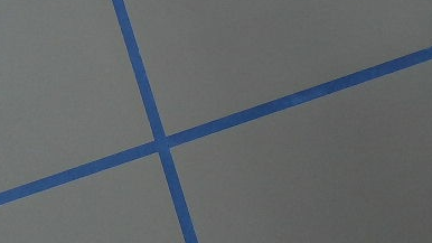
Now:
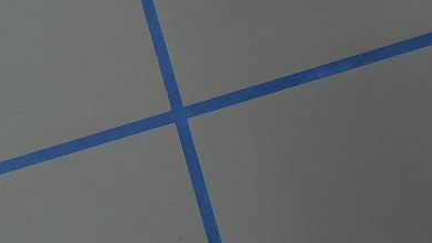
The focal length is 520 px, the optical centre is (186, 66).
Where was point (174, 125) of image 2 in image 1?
[157, 155]
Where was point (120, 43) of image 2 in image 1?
[103, 77]
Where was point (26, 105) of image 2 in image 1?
[15, 140]
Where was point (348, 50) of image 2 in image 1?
[321, 78]
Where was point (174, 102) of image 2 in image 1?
[156, 132]
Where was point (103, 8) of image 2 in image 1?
[87, 44]
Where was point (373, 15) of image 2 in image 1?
[343, 43]
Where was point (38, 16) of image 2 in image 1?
[25, 53]
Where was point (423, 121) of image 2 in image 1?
[394, 143]
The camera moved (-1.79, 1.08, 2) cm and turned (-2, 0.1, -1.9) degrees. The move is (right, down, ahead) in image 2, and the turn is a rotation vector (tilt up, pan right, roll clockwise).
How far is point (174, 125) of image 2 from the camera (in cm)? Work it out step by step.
Same point in image 1: (157, 155)
Lens distortion: small
Without the rotation = (157, 155) rotated by (2, -0.1, 1.9) degrees = (154, 135)
Disparity in x = 154 - 174 = -20 px
Pixels from centre = 154 - 186 = -32 px
Depth = (focal length * move right - pixels from centre * move ahead) / disparity = (520 * (-1.79) - (-32) * 2) / (-20) = (-930.8 - (-64)) / (-20) = -866.8 / (-20) = 43.3 cm
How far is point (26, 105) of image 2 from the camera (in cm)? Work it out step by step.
Same point in image 1: (15, 140)
Lens distortion: small
Without the rotation = (15, 140) rotated by (2, -0.1, 1.9) degrees = (13, 116)
Disparity in x = 13 - 26 = -13 px
Pixels from centre = 13 - 186 = -173 px
Depth = (focal length * move right - pixels from centre * move ahead) / disparity = (520 * (-1.79) - (-173) * 2) / (-13) = (-930.8 - (-346)) / (-13) = -584.8 / (-13) = 45.0 cm
